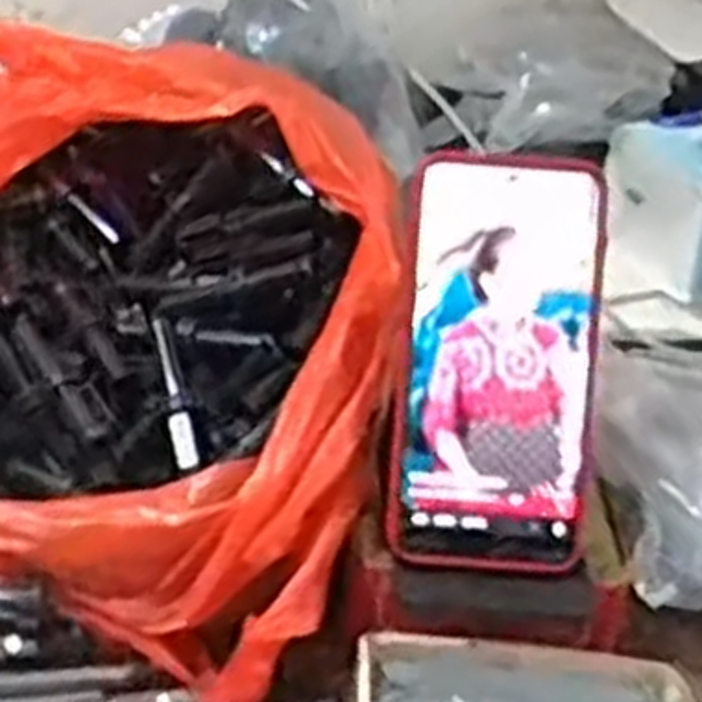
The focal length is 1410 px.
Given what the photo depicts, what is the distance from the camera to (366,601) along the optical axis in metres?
0.600

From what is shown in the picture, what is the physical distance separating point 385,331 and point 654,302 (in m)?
0.299

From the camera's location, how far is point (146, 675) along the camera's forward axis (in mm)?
580

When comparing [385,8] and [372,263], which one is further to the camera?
[385,8]

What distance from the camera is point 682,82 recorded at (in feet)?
3.126

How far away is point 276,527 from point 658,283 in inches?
14.94

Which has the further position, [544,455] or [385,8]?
[385,8]

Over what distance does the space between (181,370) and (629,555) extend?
0.670 feet

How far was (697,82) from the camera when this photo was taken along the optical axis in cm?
94.4

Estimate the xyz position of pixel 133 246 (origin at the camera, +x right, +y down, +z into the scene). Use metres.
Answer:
(-0.106, -0.051, 0.679)

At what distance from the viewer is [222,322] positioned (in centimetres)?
60.9

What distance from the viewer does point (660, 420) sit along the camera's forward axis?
0.666m

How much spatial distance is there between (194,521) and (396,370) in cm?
10.8

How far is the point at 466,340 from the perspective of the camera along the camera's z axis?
0.576m

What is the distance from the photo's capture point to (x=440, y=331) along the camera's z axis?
0.576m

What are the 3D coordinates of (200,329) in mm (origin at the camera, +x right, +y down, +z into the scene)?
(-65, -9, 611)

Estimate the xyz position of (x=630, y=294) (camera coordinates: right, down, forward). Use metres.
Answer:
(0.167, -0.035, 0.864)

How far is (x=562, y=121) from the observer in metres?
0.839

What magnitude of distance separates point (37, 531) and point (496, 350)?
0.196 m

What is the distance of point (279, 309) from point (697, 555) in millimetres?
204
